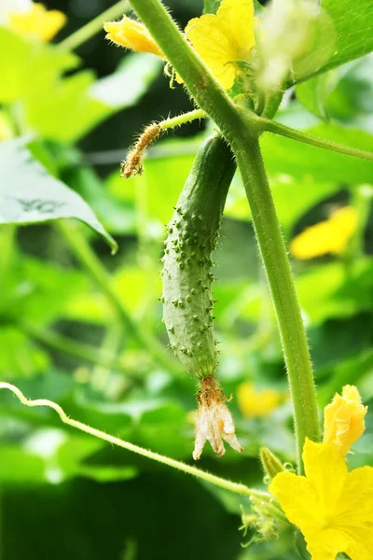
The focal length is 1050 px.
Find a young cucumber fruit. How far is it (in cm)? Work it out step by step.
Location: (195, 259)
Edge pixels: (186, 369), (210, 137)
Span in pixels = sqrt((210 - 186)^2 + (369 - 137)^2) = 233 px
True span ≈ 5.9 cm
Distance = focal length * true span / span in pixels = 1050 * 5.9 / 233 = 26.6 cm
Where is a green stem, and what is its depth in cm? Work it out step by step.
Location: (281, 290)
Edge pixels: (247, 139), (300, 469)
Span in pixels = sqrt((300 - 247)^2 + (469 - 139)^2) = 334 px
True span ≈ 8.5 cm
Distance = focal length * true span / span in pixels = 1050 * 8.5 / 334 = 26.7 cm
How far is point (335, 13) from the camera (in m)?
0.279
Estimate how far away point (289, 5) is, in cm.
25.9
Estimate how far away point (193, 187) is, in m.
0.273
